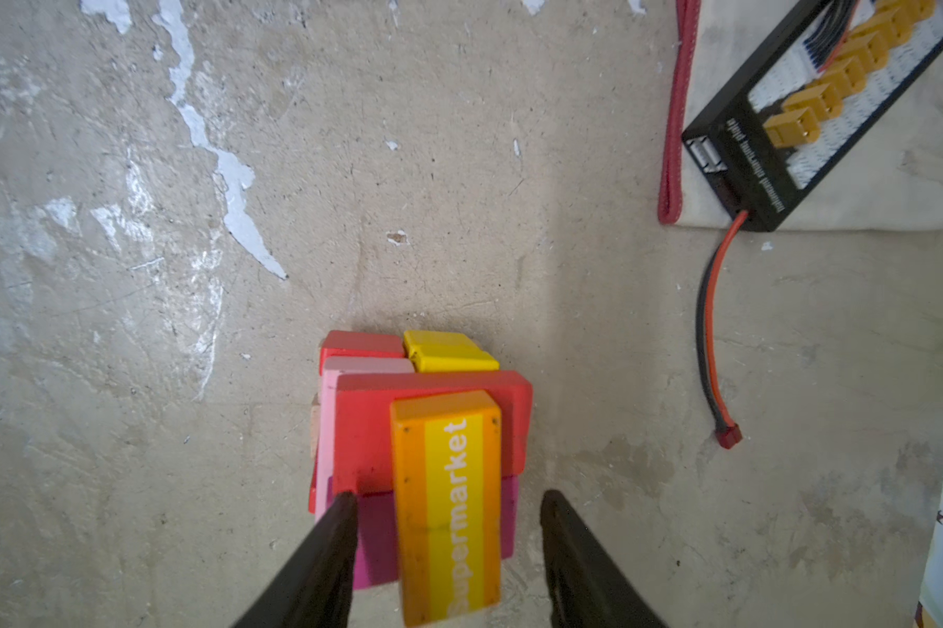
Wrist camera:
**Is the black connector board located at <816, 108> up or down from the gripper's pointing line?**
Up.

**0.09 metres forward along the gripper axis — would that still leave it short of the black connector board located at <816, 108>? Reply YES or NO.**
YES.

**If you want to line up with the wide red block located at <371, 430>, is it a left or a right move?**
Left.

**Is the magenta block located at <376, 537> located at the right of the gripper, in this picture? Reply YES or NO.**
NO.

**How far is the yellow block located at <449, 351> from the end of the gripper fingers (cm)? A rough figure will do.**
5 centimetres.

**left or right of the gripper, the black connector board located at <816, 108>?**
Right.

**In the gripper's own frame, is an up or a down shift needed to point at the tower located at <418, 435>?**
Up.

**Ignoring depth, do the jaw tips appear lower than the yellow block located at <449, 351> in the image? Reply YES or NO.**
YES.

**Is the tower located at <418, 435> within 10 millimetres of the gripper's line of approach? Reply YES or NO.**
NO.

